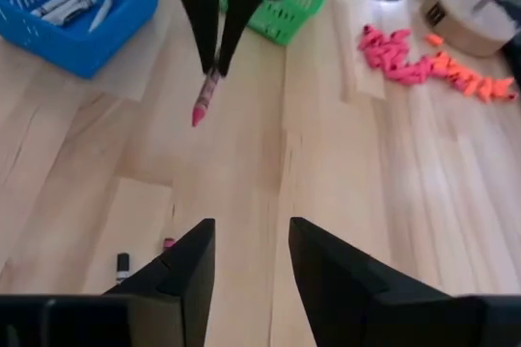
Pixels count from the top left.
the pink crayon at 212,77 lateral position vs fingertips = Left by 20 mm.
gap fingertips the blue basket at 77,49 = 222 mm.
the green basket at 279,18 in-plane fingertip correction = Right by 47 mm, then up by 96 mm.
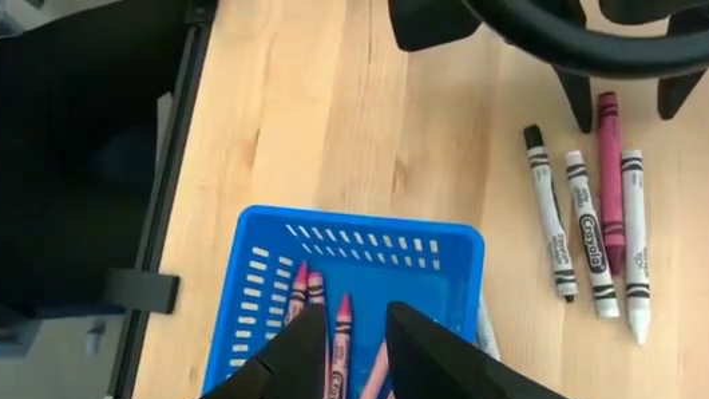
the pinkish-red crayon at 609,107 lateral position vs fingertips = Right by 134 mm.
gap fingertips the blue basket at 389,260 = 122 mm.
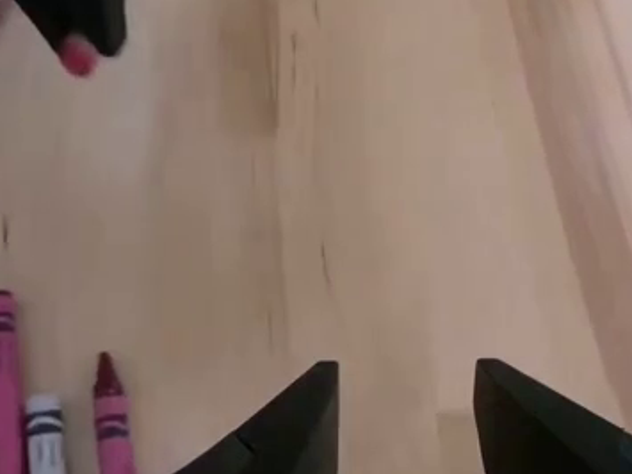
the pink crayon at 4,455 lateral position vs fingertips = Left by 104 mm.
